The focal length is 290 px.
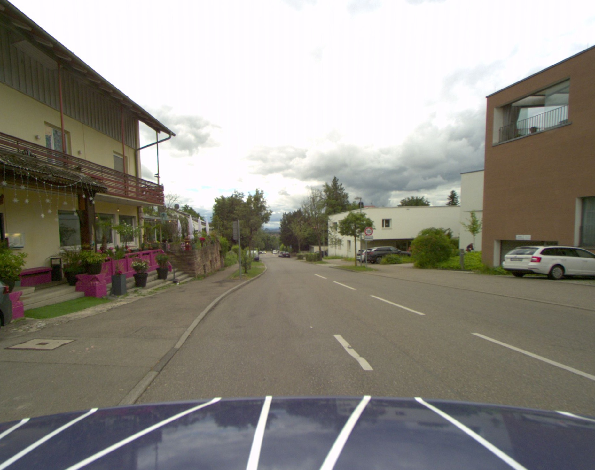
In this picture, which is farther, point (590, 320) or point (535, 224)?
point (535, 224)

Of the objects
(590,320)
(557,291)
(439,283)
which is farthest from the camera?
(439,283)

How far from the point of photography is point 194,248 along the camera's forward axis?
53.6ft

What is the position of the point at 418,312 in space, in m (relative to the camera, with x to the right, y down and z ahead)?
(3.41, 2.26, 8.72)

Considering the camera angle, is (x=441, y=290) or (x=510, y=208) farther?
(x=510, y=208)

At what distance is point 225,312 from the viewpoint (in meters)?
7.99

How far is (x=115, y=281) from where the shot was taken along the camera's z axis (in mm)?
9539

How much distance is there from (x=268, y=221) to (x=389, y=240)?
25.6 metres

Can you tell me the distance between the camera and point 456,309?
909 cm

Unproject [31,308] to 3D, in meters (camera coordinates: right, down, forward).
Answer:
(-7.18, 1.96, 7.02)

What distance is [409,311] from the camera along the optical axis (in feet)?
28.6

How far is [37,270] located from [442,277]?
19.9m

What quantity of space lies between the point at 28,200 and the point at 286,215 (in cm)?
6720

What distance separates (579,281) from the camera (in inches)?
529

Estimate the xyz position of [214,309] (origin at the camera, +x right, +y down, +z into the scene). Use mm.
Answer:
(-2505, 2206, 8269)

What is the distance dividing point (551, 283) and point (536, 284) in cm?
181

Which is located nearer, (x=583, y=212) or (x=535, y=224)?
(x=583, y=212)

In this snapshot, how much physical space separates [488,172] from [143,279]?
22.2 metres

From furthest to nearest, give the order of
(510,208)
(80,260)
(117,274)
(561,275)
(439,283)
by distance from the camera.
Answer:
(510,208) > (439,283) > (561,275) > (117,274) > (80,260)

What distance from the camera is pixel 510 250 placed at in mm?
20931

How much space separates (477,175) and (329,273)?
19.9 m

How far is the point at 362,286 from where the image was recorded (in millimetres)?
14904

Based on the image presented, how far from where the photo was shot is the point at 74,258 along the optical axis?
28.9ft
